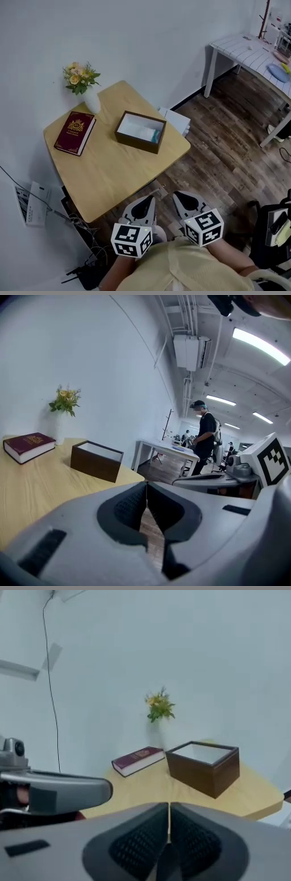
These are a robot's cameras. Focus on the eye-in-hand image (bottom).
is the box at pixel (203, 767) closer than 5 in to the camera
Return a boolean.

false

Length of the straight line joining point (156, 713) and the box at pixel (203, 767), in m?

Best guess: 0.381 m.

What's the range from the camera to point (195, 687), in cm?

Looks like 72.7 cm.

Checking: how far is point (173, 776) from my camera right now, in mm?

About 440 mm from the camera.

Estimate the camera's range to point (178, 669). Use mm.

Approximately 732 mm.

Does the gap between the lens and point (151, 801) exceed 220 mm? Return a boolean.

true

